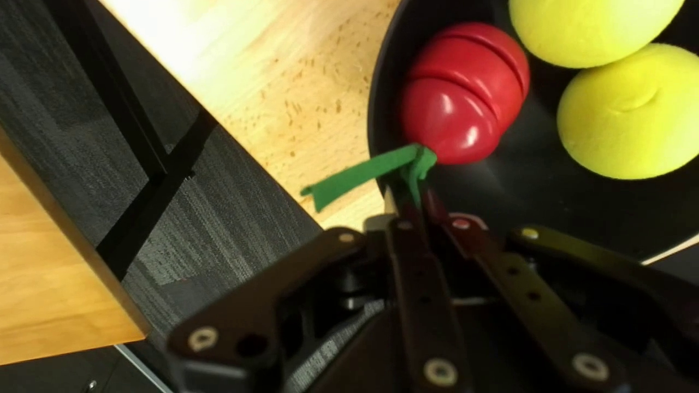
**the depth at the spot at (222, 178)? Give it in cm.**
Roughly 109.7 cm.

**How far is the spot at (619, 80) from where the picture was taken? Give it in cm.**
Somewhere near 15.4 cm.

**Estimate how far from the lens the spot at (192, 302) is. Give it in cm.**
That's 133.4 cm.

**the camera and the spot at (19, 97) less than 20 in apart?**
Nope

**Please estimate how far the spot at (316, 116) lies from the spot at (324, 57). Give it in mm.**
Approximately 29 mm.

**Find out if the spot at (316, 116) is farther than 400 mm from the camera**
Nope

